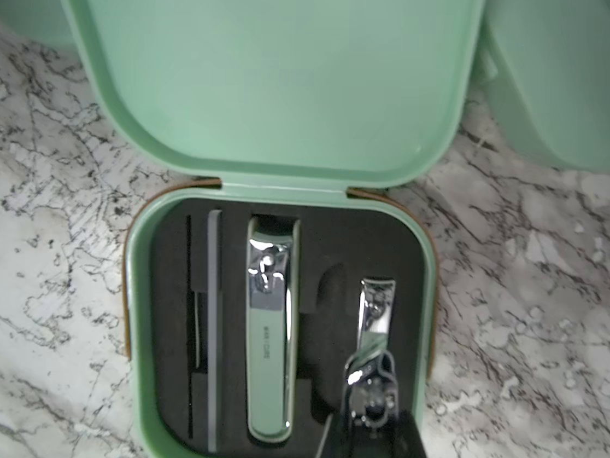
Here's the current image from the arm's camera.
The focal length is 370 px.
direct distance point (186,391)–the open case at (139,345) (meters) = 0.024
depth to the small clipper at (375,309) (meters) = 0.132
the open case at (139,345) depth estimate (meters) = 0.145
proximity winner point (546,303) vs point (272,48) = point (272,48)
